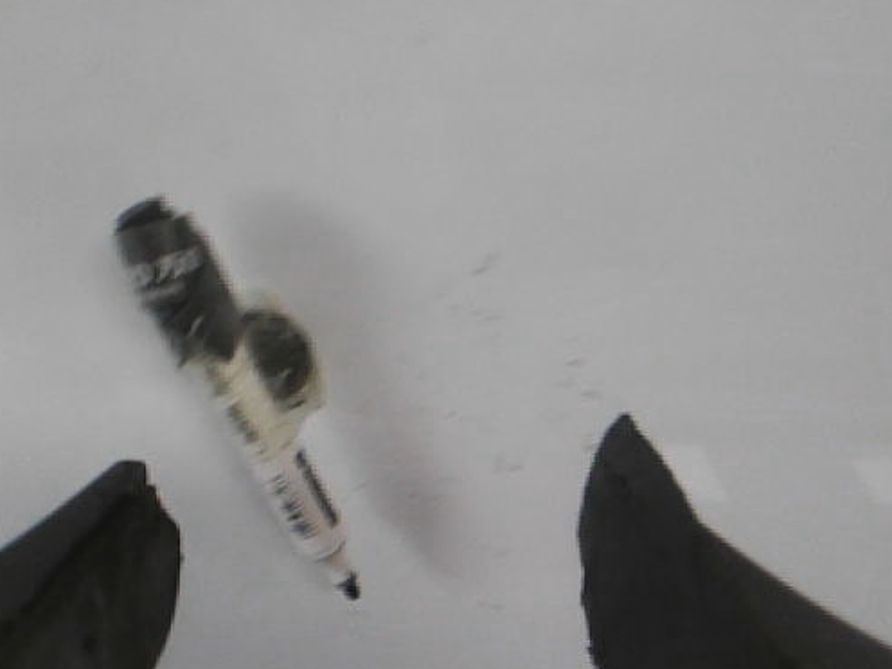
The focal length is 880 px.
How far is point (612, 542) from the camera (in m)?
0.10
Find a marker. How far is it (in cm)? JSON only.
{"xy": [238, 392], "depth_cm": 24.2}
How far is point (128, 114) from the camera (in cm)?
23.5
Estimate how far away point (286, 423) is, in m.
0.25
